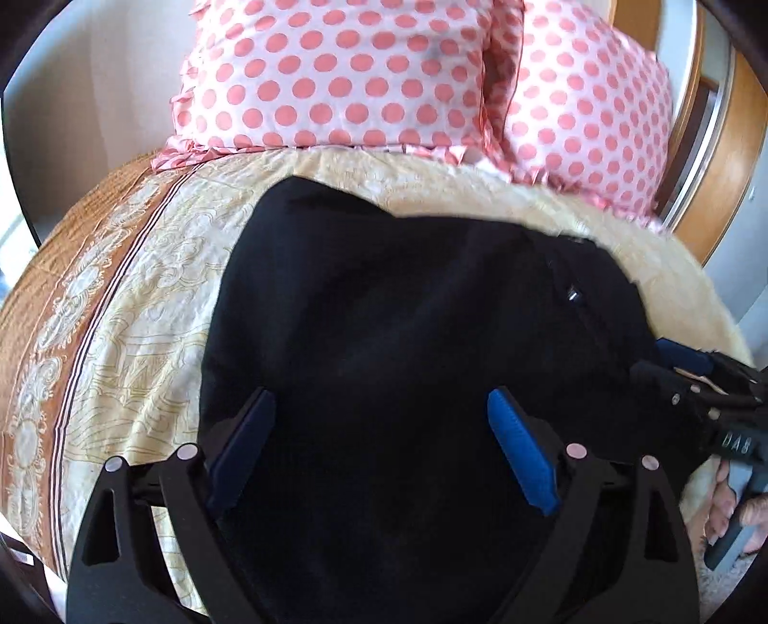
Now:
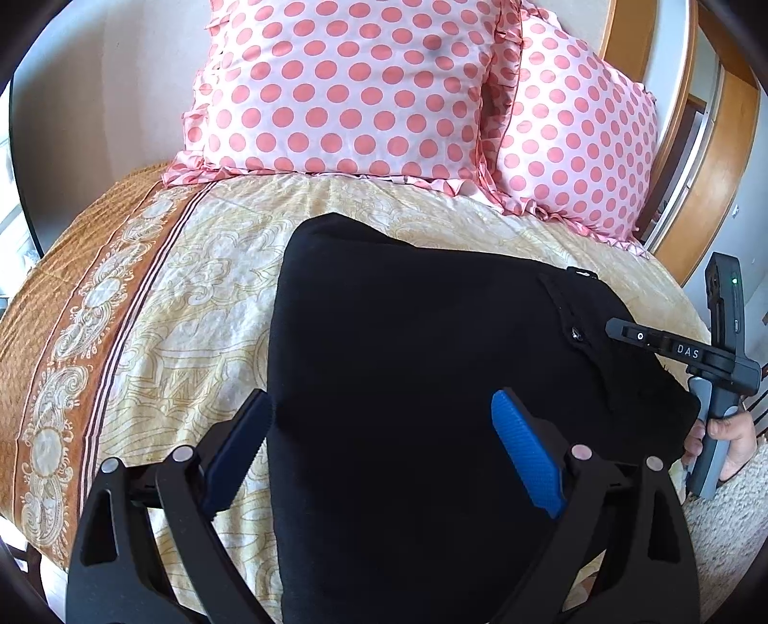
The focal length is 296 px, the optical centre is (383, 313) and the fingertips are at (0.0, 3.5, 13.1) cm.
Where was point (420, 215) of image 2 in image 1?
[418, 183]
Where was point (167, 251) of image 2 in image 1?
[146, 234]
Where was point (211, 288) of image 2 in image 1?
[181, 268]
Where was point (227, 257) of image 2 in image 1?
[201, 236]
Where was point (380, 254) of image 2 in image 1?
[353, 222]
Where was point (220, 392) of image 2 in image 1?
[174, 381]
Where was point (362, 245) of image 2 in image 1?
[331, 212]
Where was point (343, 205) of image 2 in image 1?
[332, 175]
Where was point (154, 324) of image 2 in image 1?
[122, 310]
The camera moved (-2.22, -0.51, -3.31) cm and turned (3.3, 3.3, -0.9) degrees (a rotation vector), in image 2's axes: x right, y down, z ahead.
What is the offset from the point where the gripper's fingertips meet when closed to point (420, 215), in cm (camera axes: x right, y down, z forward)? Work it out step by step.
In image 1: (418, 183)
Lens distortion: small
With the camera's turn undone = (418, 183) rotated by (-3.3, -3.3, 0.9) degrees = (402, 204)
Shift in x = 402 - 420 = -18 px
Pixels from centre = 402 - 383 = 19 px
Depth = (focal length · move right - pixels from centre · move ahead) / shift = (296 · (-2.22) - 19 · (-3.31)) / (-18) = (-657.12 - (-62.89)) / (-18) = -594.23 / (-18) = 33.0 cm
Right of the camera ≈ 4.4 cm
Down from the camera ≈ -11.4 cm
From the fingertips = (right, down, depth) - fingertips = (4.4, -11.4, 33.0) - (0.0, 3.5, 13.1) = (4.4, -14.9, 19.9) cm
Would the fingertips close on that exact spot? no
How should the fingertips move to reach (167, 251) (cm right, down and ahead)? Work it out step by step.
In image 1: (146, 234)
Lens distortion: too large to triangulate
Estimated depth ≈ 22.5 cm
Right of the camera ≈ -20.8 cm
Down from the camera ≈ -6.0 cm
From the fingertips = (right, down, depth) - fingertips = (-20.8, -6.0, 22.5) - (0.0, 3.5, 13.1) = (-20.8, -9.5, 9.4) cm
Would the fingertips close on that exact spot? no
